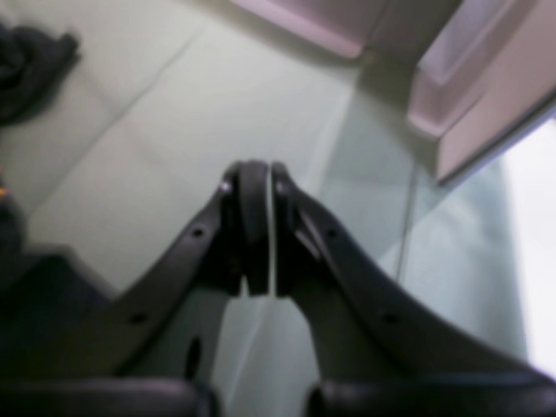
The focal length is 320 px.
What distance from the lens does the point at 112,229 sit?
307 mm

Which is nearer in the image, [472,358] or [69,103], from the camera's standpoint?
[472,358]

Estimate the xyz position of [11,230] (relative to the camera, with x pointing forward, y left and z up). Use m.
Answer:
(0.269, 0.234, -0.020)

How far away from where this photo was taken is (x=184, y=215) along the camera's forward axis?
336 mm

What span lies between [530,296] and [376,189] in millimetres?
243

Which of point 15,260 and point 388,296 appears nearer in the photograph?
point 388,296

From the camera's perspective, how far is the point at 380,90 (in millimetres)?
537

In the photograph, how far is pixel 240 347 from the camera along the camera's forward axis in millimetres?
295

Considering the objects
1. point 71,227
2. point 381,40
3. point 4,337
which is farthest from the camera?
point 381,40

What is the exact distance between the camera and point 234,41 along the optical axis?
0.483m

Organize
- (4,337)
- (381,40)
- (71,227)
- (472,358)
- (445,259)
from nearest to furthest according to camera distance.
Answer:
(472,358) < (4,337) < (71,227) < (445,259) < (381,40)

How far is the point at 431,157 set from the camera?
0.491m

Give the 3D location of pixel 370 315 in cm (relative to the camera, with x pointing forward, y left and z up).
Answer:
(5.8, -1.7, -2.0)

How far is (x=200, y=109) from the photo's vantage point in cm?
40.6

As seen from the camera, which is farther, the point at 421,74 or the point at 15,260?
the point at 421,74

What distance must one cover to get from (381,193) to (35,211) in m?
0.391

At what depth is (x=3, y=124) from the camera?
1.038 ft

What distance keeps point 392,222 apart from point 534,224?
0.263 m

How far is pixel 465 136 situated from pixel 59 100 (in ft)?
1.735

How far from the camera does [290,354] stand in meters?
0.302

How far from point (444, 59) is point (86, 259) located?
2.184 feet

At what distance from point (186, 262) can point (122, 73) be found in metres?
0.409

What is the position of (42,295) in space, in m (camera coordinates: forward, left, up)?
(0.251, 0.192, -0.071)
